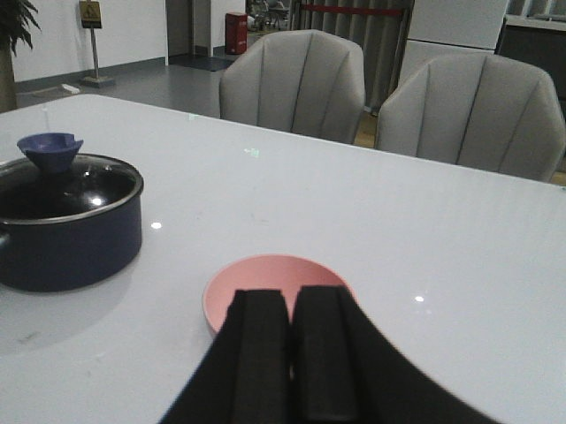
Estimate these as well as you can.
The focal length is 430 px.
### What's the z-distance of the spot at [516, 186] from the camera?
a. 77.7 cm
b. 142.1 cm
a

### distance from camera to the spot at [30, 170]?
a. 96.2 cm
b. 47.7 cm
b

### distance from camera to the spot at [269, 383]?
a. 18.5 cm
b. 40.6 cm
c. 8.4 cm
c

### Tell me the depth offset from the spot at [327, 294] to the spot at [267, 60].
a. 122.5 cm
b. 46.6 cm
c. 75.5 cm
a

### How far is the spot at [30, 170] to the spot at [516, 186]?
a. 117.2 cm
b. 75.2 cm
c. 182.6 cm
b

